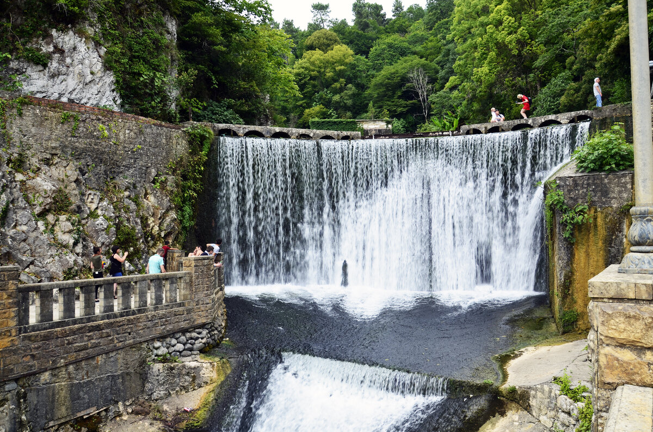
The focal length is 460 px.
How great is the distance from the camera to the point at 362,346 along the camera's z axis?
10.5 metres

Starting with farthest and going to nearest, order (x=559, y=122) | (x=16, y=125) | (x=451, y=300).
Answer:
(x=559, y=122)
(x=451, y=300)
(x=16, y=125)

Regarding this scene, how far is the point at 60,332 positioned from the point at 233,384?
3.38m

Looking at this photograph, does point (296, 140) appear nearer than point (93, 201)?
No

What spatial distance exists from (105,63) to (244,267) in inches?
338

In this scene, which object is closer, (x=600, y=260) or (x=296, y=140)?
(x=600, y=260)

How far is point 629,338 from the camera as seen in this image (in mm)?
4773

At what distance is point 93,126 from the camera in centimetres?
1311

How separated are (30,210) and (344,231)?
34.8ft

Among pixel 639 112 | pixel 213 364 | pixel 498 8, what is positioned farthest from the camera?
pixel 498 8

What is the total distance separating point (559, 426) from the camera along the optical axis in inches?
271

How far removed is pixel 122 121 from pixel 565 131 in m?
14.1

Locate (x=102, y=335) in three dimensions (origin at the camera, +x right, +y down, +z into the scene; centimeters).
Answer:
(-420, 225, 855)

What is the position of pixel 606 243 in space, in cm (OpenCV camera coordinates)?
(598, 58, 972)

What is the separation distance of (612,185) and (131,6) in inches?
671

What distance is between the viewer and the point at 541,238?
1438 cm

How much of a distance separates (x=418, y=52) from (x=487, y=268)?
106 feet

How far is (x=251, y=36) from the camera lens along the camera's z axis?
23734 mm

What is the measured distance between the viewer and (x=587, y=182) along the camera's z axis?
394 inches

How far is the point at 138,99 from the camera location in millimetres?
16969

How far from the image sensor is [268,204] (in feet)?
58.7

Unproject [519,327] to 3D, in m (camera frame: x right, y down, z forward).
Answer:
(4.69, 2.70, 11.03)

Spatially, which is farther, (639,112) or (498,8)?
(498,8)
